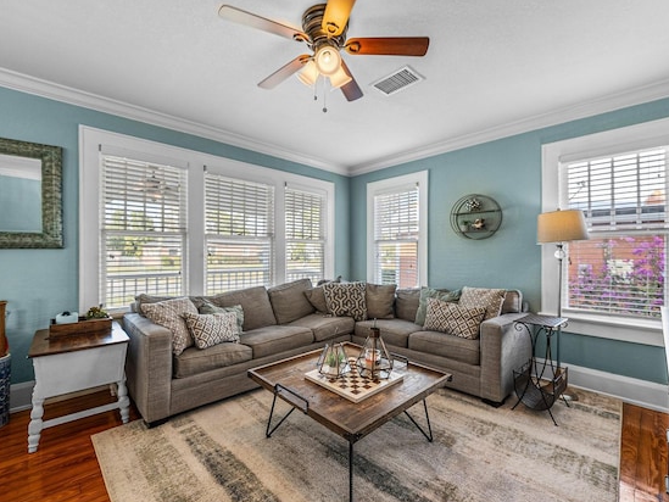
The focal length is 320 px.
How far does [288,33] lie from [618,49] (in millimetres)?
2266

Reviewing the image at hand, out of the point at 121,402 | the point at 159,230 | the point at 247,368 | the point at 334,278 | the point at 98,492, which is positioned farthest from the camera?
the point at 334,278

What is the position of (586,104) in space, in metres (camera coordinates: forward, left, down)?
(3.06, -2.34, -1.36)

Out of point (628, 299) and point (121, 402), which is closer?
point (121, 402)

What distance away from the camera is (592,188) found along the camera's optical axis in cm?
308

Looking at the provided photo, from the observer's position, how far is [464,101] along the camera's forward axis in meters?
3.03

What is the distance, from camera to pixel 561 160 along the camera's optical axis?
3.23 meters

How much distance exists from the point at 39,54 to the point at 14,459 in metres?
2.74

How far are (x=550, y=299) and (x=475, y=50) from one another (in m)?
2.43

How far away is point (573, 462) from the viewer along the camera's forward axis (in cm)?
195

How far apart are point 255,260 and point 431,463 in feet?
9.84

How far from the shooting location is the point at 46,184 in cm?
269

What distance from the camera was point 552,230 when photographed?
276cm

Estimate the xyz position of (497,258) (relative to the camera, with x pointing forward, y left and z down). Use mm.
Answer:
(3662, -1848, 96)

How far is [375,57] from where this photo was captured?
2335mm

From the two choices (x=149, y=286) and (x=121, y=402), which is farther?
(x=149, y=286)

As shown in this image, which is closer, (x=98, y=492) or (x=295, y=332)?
(x=98, y=492)

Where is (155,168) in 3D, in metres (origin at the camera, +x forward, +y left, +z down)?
(3.32, 1.86, -0.85)

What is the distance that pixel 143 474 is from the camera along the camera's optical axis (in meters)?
1.83

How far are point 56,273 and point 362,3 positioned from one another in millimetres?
3140

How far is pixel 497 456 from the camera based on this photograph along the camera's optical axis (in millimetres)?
1999

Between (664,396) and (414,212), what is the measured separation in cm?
300

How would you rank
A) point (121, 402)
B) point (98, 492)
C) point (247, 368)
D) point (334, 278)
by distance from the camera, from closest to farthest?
point (98, 492) < point (121, 402) < point (247, 368) < point (334, 278)
